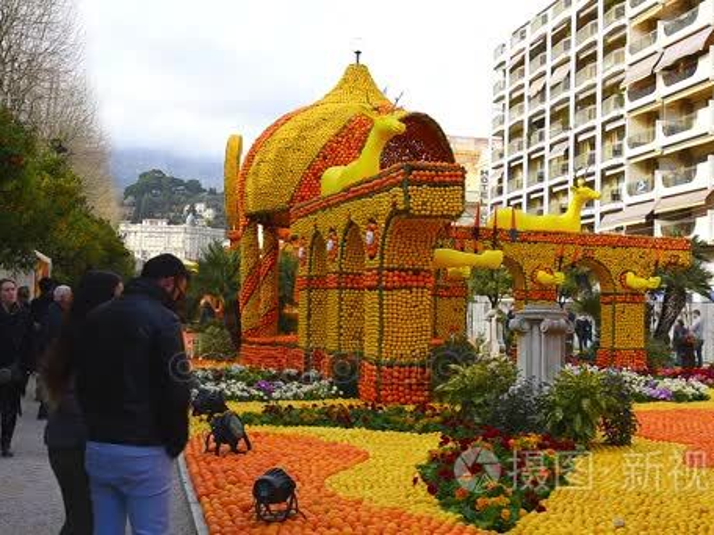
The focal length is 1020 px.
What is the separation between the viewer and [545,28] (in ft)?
196

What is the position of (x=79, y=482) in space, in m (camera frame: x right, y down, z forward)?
(-1.45, 1.12, 5.29)

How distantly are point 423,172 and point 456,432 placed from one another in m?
4.22

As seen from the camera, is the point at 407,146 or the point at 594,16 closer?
the point at 407,146

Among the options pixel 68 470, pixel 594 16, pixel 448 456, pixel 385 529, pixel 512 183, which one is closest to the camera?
pixel 68 470

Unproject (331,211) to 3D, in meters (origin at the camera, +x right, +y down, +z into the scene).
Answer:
(-0.45, -0.96, 17.65)

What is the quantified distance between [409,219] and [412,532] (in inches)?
315

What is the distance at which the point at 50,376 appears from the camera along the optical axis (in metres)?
4.94

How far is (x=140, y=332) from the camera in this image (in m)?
4.39

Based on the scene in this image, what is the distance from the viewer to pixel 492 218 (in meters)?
22.9

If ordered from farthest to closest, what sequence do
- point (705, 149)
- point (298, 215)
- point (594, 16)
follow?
1. point (594, 16)
2. point (705, 149)
3. point (298, 215)

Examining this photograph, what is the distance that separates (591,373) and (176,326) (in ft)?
23.6

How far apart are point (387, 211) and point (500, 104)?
5615 cm

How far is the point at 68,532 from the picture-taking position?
5.45m

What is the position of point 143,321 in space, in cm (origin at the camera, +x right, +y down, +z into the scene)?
(-93, 23, 441)

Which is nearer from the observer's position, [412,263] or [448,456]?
[448,456]

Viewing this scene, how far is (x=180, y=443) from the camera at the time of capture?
4.40 m

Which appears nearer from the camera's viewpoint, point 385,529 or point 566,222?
point 385,529

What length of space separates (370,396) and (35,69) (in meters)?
13.3

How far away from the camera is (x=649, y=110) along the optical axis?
46.1 m

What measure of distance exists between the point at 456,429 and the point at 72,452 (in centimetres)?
632

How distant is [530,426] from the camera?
1056 centimetres

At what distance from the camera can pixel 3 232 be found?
18.4m
